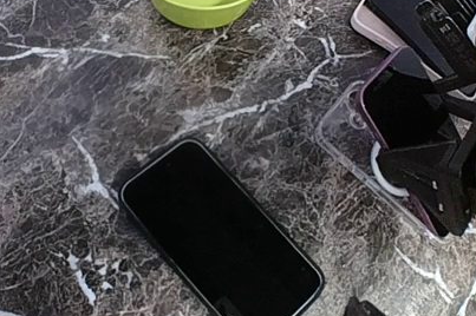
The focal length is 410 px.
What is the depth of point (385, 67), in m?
0.26
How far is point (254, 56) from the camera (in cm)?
35.3
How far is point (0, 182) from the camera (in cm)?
28.9
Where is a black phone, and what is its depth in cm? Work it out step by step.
Pixel: (221, 241)
Endpoints: (181, 279), (260, 206)
Size in the image = √((260 - 181)² + (279 - 206)²) = 108 px
Real size ≈ 7.4 cm
Distance from the camera = focal length × real size / size in the image = 410 × 7.4 / 108 = 28.1 cm
